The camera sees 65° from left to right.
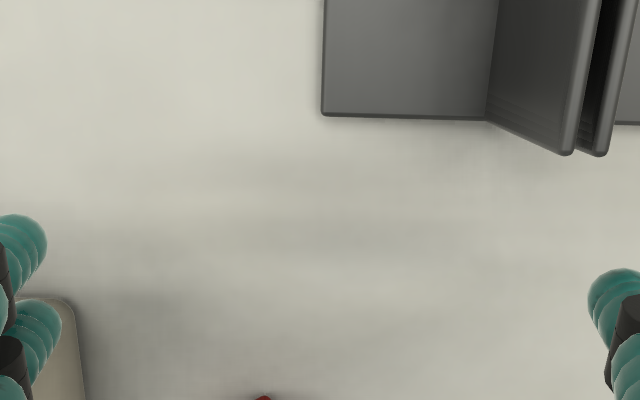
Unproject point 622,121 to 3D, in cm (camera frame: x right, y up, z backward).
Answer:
(10.2, 2.6, -16.9)

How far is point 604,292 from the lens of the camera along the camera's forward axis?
0.12 metres

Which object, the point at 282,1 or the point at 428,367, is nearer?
the point at 282,1

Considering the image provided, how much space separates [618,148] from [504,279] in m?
0.06

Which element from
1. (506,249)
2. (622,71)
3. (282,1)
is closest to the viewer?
(622,71)

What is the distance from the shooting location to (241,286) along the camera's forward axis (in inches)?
7.50

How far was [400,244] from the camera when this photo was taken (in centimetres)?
18.6

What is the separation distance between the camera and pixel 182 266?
0.19 m

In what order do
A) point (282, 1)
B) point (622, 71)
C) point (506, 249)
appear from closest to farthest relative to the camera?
point (622, 71) < point (282, 1) < point (506, 249)

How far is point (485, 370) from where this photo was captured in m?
0.20

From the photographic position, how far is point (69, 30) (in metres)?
0.16

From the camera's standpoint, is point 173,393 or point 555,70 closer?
point 555,70

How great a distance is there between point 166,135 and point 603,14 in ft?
0.43

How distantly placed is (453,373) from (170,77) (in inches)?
6.15

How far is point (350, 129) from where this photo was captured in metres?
0.17

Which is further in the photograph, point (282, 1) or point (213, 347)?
point (213, 347)

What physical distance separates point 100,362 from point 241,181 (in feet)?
0.31

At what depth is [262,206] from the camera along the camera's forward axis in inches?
7.13

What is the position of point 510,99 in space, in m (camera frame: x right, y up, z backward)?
(0.055, 0.029, -0.144)

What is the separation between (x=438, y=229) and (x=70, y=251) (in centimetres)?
13.6

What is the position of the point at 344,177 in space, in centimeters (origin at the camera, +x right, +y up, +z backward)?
(0.9, 0.8, -17.8)

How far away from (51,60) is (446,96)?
0.427ft

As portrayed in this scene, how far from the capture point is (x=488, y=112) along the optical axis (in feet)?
0.53
